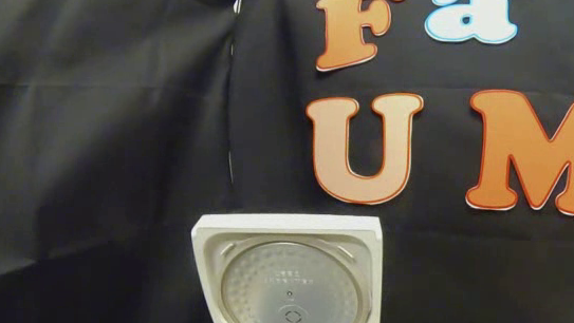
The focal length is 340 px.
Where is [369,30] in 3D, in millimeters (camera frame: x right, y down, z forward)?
(200, -436, 894)

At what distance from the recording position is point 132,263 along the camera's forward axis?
0.777 m

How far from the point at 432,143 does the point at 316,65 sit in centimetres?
45.7

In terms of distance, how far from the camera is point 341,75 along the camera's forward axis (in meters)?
0.934

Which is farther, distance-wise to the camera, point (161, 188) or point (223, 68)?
point (223, 68)

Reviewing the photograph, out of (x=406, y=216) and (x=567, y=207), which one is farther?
(x=406, y=216)

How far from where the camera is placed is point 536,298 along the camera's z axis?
1.777 feet

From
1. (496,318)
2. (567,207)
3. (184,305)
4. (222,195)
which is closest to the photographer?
(567,207)

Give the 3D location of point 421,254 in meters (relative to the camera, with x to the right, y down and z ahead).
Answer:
(0.321, 0.258, 0.743)

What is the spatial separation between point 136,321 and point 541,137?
43.40 inches

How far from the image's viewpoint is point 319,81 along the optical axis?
38.62 inches

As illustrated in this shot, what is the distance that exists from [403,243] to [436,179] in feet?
0.659

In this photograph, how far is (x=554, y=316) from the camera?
1.653 feet

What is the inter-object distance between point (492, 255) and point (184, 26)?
3.810ft

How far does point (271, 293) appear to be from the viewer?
16.99 inches

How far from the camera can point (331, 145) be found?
93.7cm

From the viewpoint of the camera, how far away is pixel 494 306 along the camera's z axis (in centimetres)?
60.6

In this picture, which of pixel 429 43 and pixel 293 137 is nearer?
pixel 429 43

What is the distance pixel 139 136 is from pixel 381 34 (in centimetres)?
70.5

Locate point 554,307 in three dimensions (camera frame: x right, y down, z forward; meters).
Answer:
(0.579, 0.366, 0.508)

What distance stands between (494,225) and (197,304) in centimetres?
86.9

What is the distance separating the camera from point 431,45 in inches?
30.26

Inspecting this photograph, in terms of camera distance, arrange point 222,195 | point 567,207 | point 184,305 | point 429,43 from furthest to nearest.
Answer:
point 222,195 > point 184,305 > point 429,43 > point 567,207
